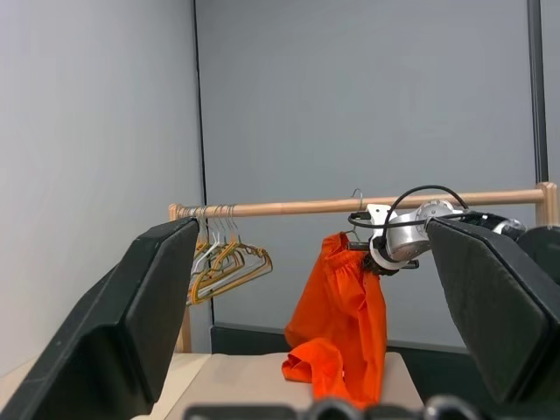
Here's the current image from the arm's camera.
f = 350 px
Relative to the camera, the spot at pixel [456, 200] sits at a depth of 55 cm.
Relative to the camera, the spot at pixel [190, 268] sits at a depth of 10 cm.
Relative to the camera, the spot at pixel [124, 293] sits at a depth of 7 cm.
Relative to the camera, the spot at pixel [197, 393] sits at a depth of 59 cm.
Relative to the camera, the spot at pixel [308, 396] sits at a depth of 55 cm.
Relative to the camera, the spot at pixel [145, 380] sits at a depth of 7 cm.
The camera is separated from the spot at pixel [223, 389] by 59 cm.
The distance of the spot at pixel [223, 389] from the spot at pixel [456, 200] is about 50 cm.
